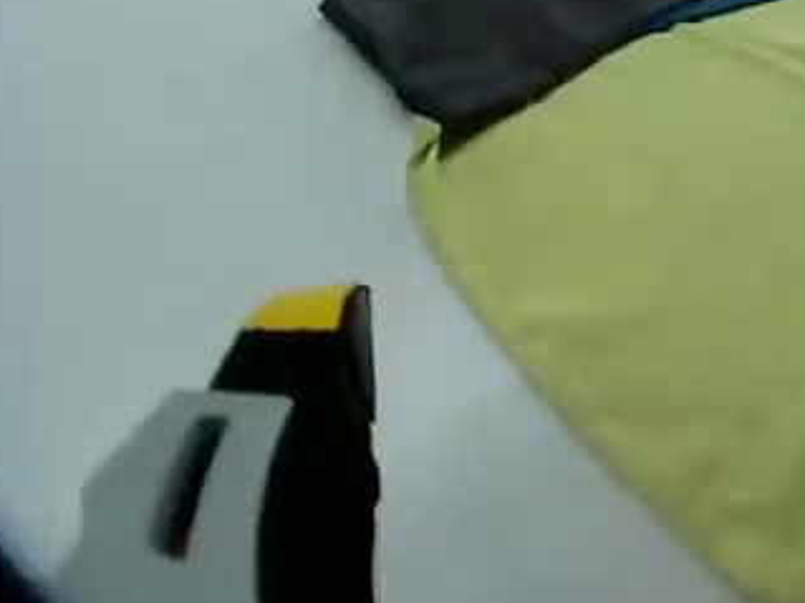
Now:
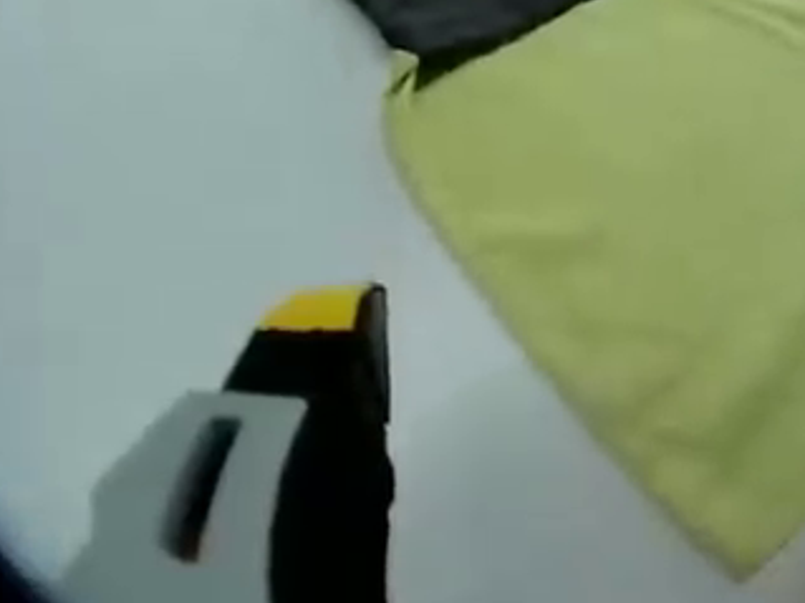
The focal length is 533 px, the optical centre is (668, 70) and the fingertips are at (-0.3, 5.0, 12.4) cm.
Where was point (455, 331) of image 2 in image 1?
[500, 417]
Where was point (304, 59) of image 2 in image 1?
[314, 121]
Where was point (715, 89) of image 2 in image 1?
[749, 145]
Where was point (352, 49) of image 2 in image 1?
[364, 107]
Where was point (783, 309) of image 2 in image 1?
out of view
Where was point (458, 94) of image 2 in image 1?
[484, 161]
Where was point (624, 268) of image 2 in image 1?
[665, 342]
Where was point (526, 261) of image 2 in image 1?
[566, 342]
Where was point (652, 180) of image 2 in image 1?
[692, 248]
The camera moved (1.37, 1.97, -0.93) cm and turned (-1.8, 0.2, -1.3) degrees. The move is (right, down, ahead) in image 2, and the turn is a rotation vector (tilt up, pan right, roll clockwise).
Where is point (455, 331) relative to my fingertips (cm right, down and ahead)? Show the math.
Match in image 1: (500, 417)
Lens distortion: too large to triangulate
Depth by eye ≈ 15.3 cm
Right of the camera ≈ -7.2 cm
Down from the camera ≈ 8.8 cm
From the fingertips = (right, down, depth) − fingertips = (-7.2, 8.8, 15.3) − (-0.3, 5.0, 12.4) = (-6.9, 3.8, 2.9) cm
Would closing now pinch that exact spot? no
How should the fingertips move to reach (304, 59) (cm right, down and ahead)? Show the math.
Match in image 1: (314, 121)
Lens distortion: too large to triangulate
Depth by eye ≈ 23.2 cm
Right of the camera ≈ -19.1 cm
Down from the camera ≈ -0.6 cm
From the fingertips = (right, down, depth) − fingertips = (-19.1, -0.6, 23.2) − (-0.3, 5.0, 12.4) = (-18.8, -5.6, 10.8) cm
Would closing now pinch that exact spot? no
